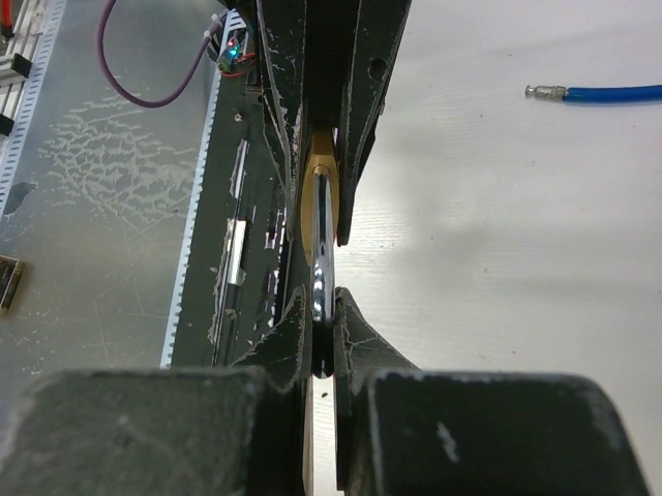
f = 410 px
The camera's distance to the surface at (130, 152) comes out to 53 cm.
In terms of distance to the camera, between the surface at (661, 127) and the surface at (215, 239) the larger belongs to the surface at (215, 239).
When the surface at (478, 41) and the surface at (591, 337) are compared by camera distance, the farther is the surface at (478, 41).
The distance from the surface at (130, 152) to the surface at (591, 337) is 55 cm.
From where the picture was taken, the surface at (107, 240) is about 50 cm away.
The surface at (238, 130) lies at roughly 47 cm from the camera.
